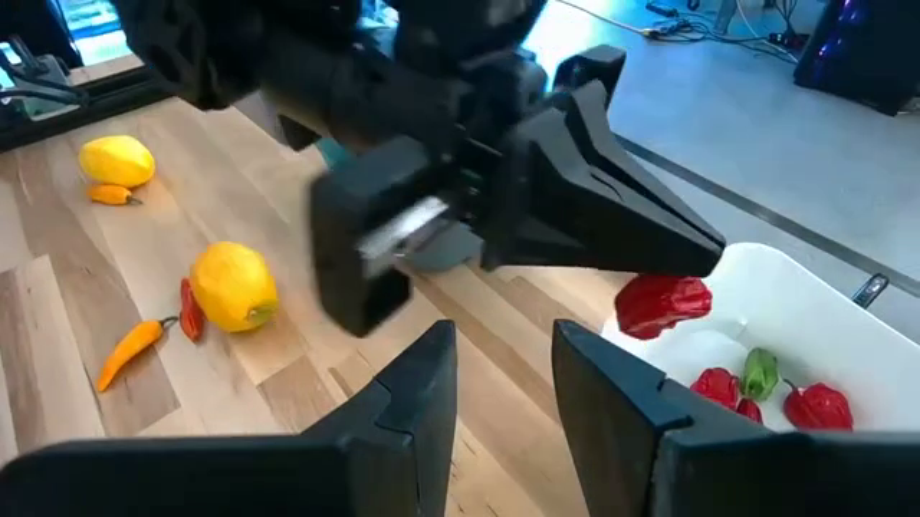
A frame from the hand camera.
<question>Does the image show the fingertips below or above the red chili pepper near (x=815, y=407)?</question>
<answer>In the image, the fingertips are above the red chili pepper near (x=815, y=407).</answer>
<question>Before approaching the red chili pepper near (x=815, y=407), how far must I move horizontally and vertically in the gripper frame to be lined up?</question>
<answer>Move 7 in to the right and 5 in down.</answer>
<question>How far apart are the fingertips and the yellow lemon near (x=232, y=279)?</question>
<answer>approx 11 in</answer>
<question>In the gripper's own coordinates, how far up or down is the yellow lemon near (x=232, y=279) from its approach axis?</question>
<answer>For the arm to point straight at the yellow lemon near (x=232, y=279), its up/down shift in the gripper frame is 3 in down.</answer>
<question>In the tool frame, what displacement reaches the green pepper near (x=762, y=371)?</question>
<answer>The TCP reaches the green pepper near (x=762, y=371) after a tool-frame translation of 7 in to the right, 4 in down and 6 in forward.</answer>
